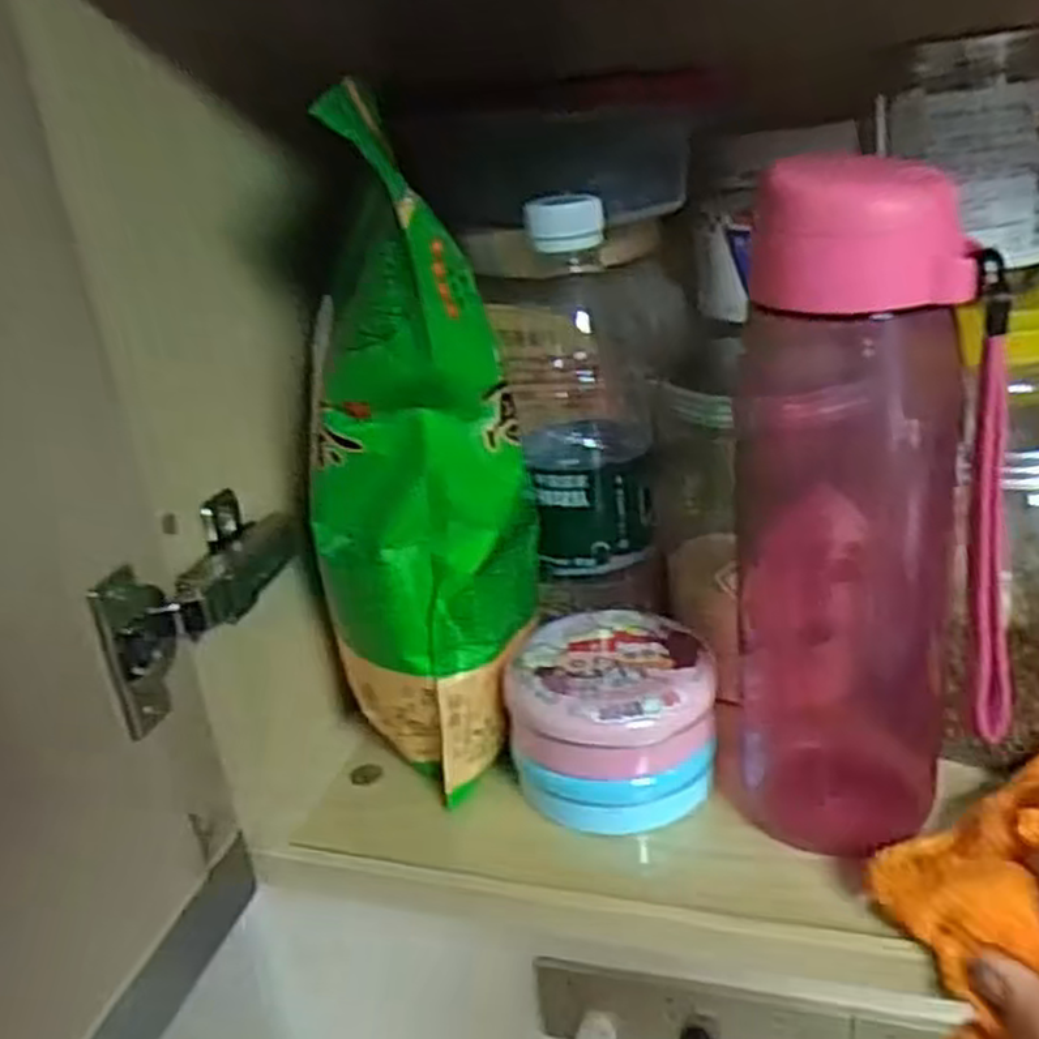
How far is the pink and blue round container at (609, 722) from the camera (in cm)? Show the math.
Opposite edges: (609, 610), (609, 835)
Physical size ~ 9.3 cm
Apparent size = 835 - 610 = 225 px
Focal length ~ 1030 px
Distance = focal length * physical size / apparent size = 1030 * 9.3 / 225 = 42.6 cm
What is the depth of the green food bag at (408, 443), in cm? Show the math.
Opposite edges: (373, 101), (373, 727)
Physical size ~ 24.1 cm
Apparent size = 727 - 101 = 626 px
Distance = focal length * physical size / apparent size = 1030 * 24.1 / 626 = 39.7 cm
